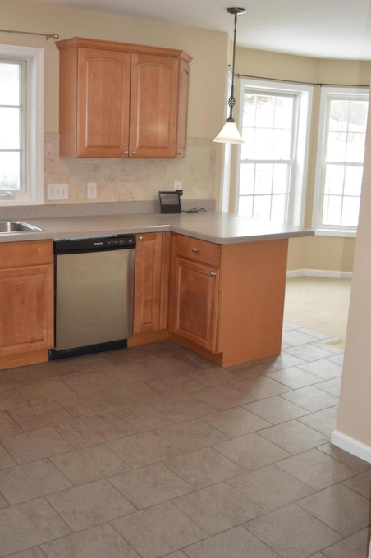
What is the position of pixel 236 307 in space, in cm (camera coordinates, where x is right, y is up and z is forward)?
(34, -19, 419)

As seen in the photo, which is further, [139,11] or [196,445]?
[139,11]

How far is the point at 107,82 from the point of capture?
14.3 ft

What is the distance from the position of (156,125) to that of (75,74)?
73 cm

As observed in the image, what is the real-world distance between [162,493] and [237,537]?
1.36 ft

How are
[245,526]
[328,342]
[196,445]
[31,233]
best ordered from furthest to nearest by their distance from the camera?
1. [328,342]
2. [31,233]
3. [196,445]
4. [245,526]

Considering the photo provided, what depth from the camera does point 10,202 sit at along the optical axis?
4.39 metres

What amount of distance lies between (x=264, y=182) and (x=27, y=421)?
426 centimetres

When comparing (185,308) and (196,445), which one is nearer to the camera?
(196,445)

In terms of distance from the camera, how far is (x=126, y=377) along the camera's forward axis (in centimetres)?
398

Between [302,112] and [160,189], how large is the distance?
8.31 feet

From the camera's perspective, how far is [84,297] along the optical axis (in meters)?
4.15

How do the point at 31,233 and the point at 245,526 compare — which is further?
the point at 31,233

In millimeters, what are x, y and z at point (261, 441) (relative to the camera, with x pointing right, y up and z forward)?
(387, -832, 3208)

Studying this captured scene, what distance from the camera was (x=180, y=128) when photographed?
4846 millimetres

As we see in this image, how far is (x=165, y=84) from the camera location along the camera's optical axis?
4660mm

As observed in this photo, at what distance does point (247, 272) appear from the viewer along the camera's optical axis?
4.20 meters

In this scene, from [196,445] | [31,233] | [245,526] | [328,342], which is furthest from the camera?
[328,342]

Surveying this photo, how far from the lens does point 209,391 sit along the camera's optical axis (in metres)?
3.83

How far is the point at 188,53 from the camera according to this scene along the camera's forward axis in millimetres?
5052

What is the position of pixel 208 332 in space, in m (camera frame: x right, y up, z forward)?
(0.15, -0.36, 4.21)

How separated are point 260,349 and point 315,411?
2.95 ft

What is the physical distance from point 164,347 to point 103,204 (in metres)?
1.20
